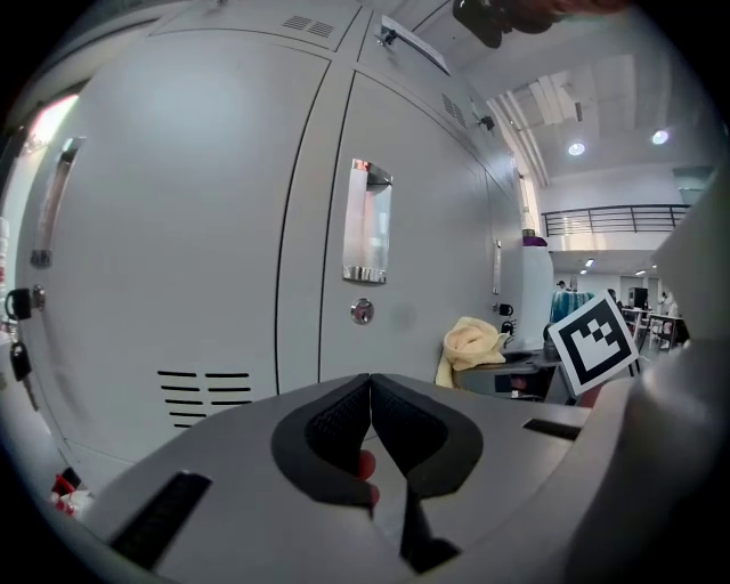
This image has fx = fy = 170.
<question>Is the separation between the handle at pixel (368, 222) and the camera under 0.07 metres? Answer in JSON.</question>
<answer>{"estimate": false}</answer>
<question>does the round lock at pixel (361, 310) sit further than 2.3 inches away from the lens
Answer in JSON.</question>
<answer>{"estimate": true}</answer>
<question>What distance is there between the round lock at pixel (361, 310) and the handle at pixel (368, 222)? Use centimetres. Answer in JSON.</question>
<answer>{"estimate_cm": 7.3}</answer>
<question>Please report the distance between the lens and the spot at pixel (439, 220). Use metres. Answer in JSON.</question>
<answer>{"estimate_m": 0.186}</answer>
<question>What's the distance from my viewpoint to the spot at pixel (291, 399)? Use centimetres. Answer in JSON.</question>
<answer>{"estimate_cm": 7.4}</answer>
